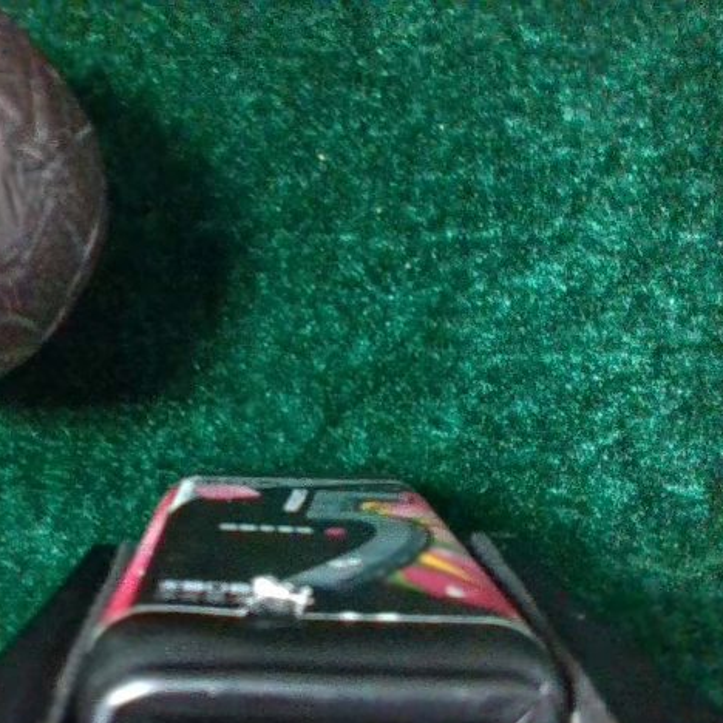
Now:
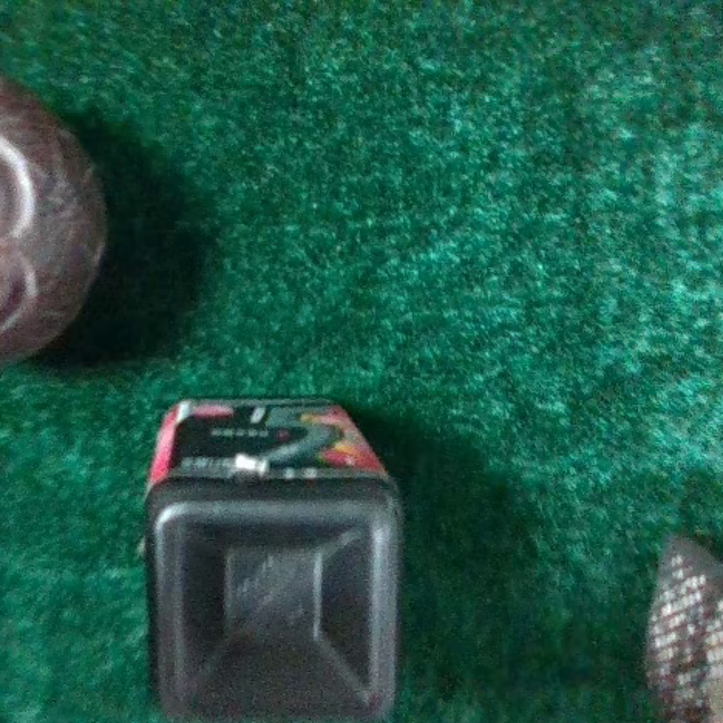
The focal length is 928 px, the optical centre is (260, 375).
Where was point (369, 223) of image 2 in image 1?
[450, 235]
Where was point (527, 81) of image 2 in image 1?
[657, 62]
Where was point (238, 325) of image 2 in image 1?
[272, 361]
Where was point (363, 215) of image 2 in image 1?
[442, 224]
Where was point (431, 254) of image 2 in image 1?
[529, 278]
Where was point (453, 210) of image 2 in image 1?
[559, 223]
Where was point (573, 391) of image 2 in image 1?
[713, 469]
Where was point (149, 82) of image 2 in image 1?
[173, 44]
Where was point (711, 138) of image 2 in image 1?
out of view
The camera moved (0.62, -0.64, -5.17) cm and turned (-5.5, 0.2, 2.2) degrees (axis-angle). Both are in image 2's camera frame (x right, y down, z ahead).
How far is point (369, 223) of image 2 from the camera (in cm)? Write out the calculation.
In image 1: (450, 235)
Lens distortion: small
With the camera's turn undone = (450, 235) rotated by (5.5, -0.2, -2.2) degrees = (443, 135)
Shift in y = 135 − 223 = -88 px
Pixels from centre = 135 − 375 = -240 px
Depth = (focal length × move down − pixels from centre × move ahead) / shift = (928 × (-0.64) − (-240) × (-5.17)) / (-88) = (-593.92 − 1240.8) / (-88) = -1834.72 / (-88) = 20.8 cm
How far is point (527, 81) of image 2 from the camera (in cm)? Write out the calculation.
In image 1: (657, 62)
Lens distortion: small
With the camera's turn undone = (657, 62) rotated by (5.5, -0.2, -2.2) degrees = (654, -56)
Shift in y = -56 − 81 = -137 px
Pixels from centre = -56 − 375 = -431 px
Depth = (focal length × move down − pixels from centre × move ahead) / shift = (928 × (-0.64) − (-431) × (-5.17)) / (-137) = (-593.92 − 2228.27) / (-137) = -2822.19 / (-137) = 20.6 cm
